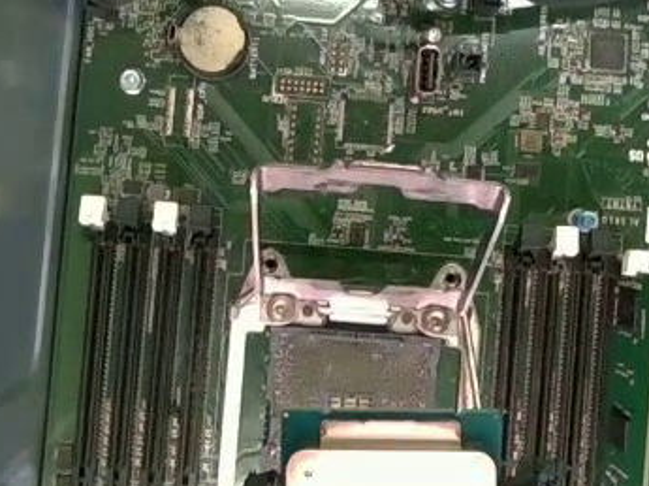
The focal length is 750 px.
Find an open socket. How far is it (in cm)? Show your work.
Position in the image: (350, 368)
Edges: (266, 388), (458, 388)
Span in the image = 458 − 266 = 192 px
True span ≈ 5.8 cm
Depth = focal length × true span / span in the image = 750 × 5.8 / 192 = 22.7 cm
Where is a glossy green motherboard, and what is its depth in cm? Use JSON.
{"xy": [369, 106], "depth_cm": 23.1}
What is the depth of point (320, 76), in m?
0.23
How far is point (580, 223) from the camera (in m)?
0.23
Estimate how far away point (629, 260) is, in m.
0.21
